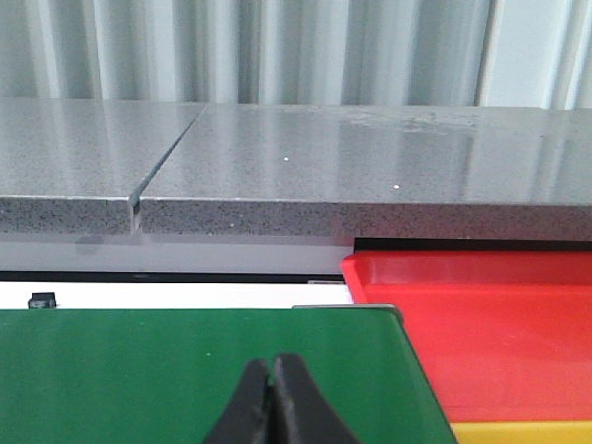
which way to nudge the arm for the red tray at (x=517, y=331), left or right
Right.
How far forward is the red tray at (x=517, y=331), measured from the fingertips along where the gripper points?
32.3cm.
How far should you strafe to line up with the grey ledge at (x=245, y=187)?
2.4cm left.
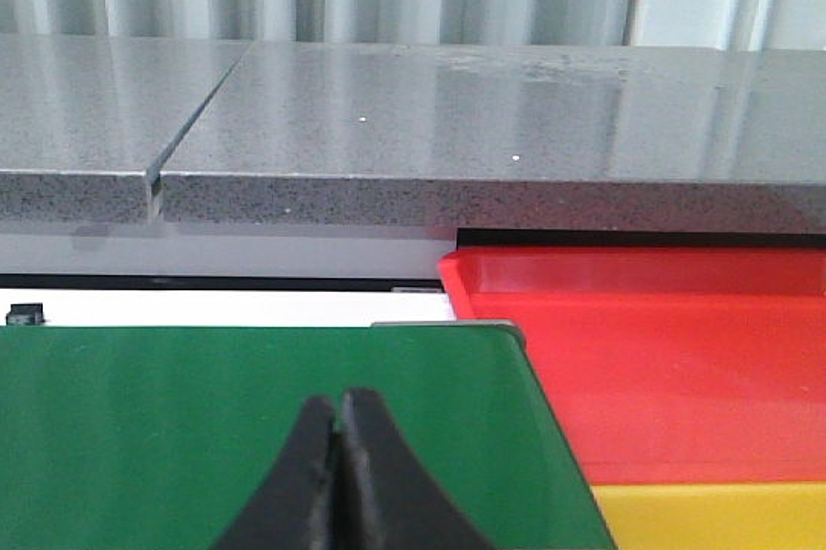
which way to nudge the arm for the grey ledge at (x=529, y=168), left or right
Right.
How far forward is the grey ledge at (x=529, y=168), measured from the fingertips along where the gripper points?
41.3cm.
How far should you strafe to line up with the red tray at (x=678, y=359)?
21.7cm right.
